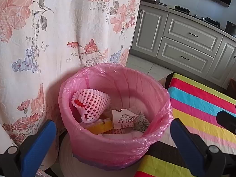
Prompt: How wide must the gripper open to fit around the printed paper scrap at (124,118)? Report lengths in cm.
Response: Approximately 6.2 cm.

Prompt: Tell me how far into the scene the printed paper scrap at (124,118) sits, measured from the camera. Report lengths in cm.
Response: That's 33.1 cm.

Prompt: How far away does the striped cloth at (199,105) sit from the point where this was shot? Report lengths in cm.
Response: Its depth is about 40.6 cm.

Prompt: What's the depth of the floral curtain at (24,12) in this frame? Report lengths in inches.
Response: Estimated at 5.5 in.

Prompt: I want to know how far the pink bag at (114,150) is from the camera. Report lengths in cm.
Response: Estimated at 20.6 cm.

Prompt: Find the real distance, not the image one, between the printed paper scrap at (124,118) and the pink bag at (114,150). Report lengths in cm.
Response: Best guess: 12.9 cm.

